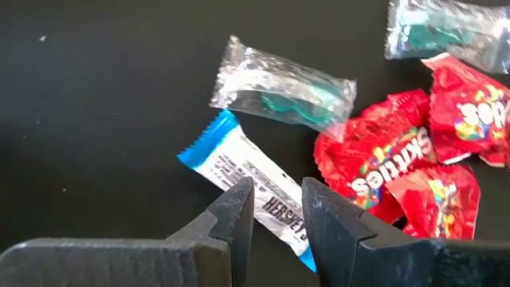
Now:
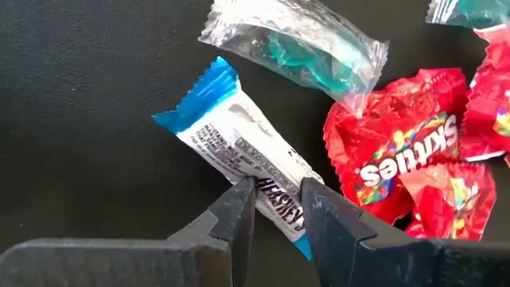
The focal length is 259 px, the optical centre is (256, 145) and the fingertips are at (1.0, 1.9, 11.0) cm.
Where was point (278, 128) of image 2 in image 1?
[278, 160]
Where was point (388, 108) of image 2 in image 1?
[365, 131]
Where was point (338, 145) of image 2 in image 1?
[329, 166]
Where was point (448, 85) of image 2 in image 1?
[413, 104]
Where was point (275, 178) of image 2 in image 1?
[277, 195]
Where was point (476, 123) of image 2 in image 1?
[441, 132]
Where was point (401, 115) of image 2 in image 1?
[377, 134]
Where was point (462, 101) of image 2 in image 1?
[426, 116]
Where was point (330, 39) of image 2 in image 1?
[306, 90]
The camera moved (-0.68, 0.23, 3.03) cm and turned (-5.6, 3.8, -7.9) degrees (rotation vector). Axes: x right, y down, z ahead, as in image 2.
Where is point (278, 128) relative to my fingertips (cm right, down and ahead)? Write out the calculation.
In image 1: (278, 160)
Lens distortion: small
Without the rotation = (278, 160) rotated by (5.6, -3.8, 7.9) degrees = (260, 136)
Parallax in x = 260 - 278 = -18 px
Pixels from centre = 260 - 256 = 4 px
Depth = (focal length * move right - pixels from centre * move ahead) / parallax = (259 * (-0.68) - 4 * 3.03) / (-18) = (-176.12 - 12.12) / (-18) = -188.24 / (-18) = 10.5 cm
Right of the camera = (x - centre x) * depth / focal length = (278 - 256) * 10.5 / 259 = 0.9 cm
Down from the camera = (y - centre y) * depth / focal length = (128 - 145) * 10.5 / 259 = -0.7 cm
Offset = (right, down, depth) - fingertips = (0.9, -0.7, 10.5) - (1.0, 1.9, 11.0) = (-0.1, -2.6, -0.5) cm
Is that point where the fingertips would close? no
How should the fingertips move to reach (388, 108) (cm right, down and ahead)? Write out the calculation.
In image 1: (365, 131)
Lens distortion: small
Without the rotation = (365, 131) rotated by (5.6, -3.8, 7.9) degrees = (349, 120)
Parallax in x = 349 - 388 = -39 px
Pixels from centre = 349 - 256 = 93 px
Depth = (focal length * move right - pixels from centre * move ahead) / parallax = (259 * (-0.68) - 93 * 3.03) / (-39) = (-176.12 - 281.79) / (-39) = -457.91 / (-39) = 11.7 cm
Right of the camera = (x - centre x) * depth / focal length = (388 - 256) * 11.7 / 259 = 6.0 cm
Down from the camera = (y - centre y) * depth / focal length = (108 - 145) * 11.7 / 259 = -1.7 cm
Offset = (right, down, depth) - fingertips = (6.0, -1.7, 11.7) - (1.0, 1.9, 11.0) = (5.0, -3.6, 0.7) cm
Is that point where the fingertips would close? no
